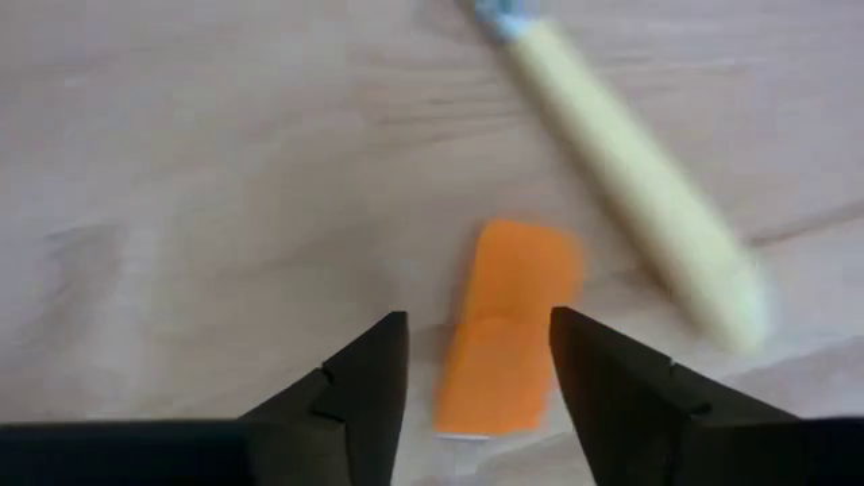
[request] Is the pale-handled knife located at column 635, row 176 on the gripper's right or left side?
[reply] right
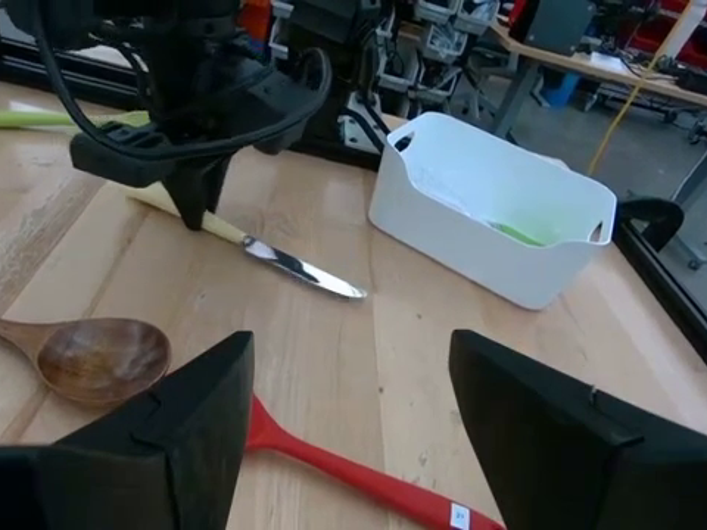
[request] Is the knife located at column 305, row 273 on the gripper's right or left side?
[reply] left
